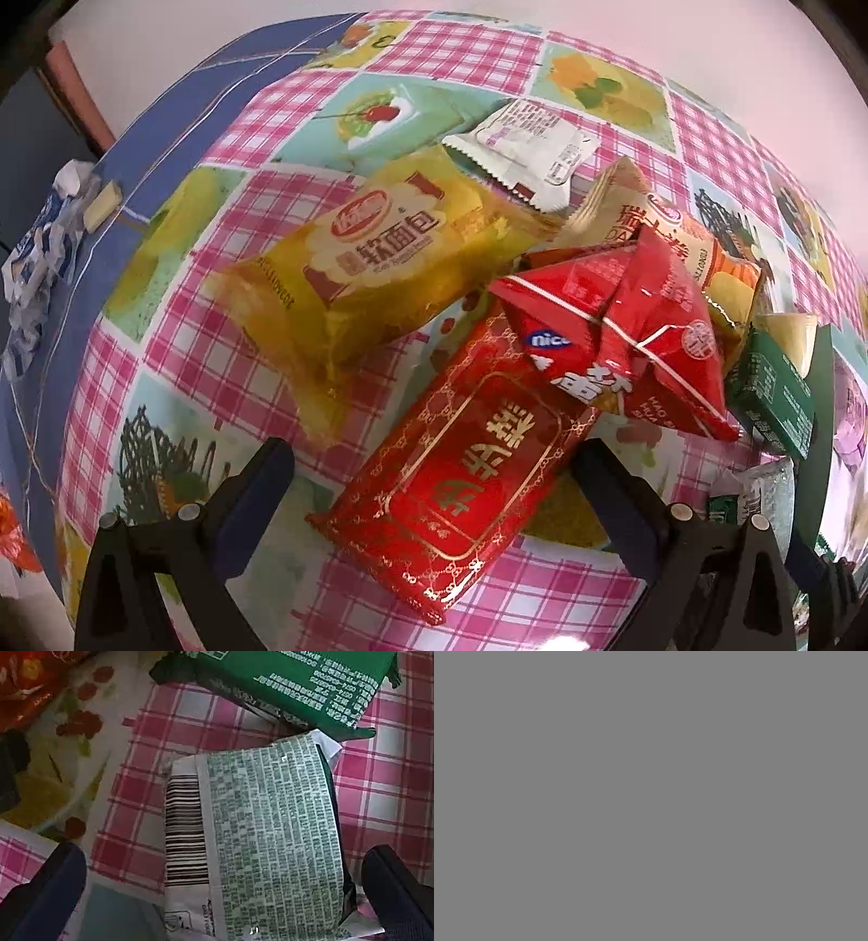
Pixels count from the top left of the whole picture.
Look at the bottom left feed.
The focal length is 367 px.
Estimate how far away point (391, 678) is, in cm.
12.0
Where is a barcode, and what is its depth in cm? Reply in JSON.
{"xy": [185, 834], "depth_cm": 10.0}
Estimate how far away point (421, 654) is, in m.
0.140
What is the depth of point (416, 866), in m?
0.110
